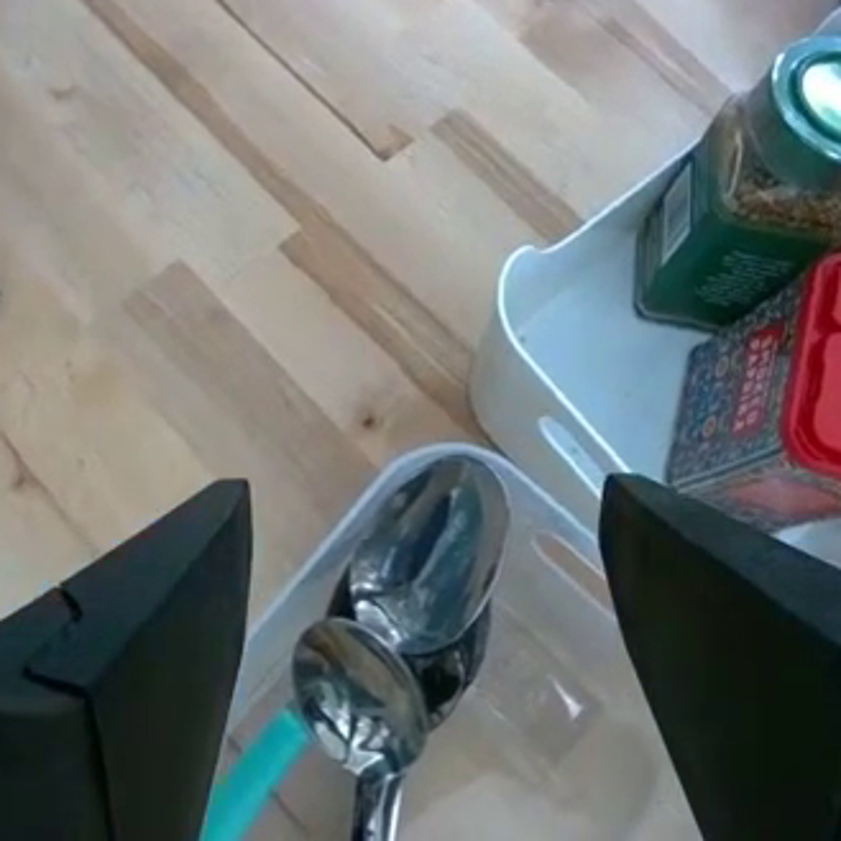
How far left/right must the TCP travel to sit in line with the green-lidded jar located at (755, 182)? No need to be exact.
0.10 m to the right
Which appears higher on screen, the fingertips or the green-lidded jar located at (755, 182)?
the green-lidded jar located at (755, 182)
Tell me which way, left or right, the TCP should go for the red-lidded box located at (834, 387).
right
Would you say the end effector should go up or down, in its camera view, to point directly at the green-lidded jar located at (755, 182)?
up
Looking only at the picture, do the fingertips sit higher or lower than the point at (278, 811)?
higher
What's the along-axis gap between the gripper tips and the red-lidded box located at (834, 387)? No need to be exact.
about 0.11 m
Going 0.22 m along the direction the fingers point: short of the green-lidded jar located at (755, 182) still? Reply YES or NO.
NO
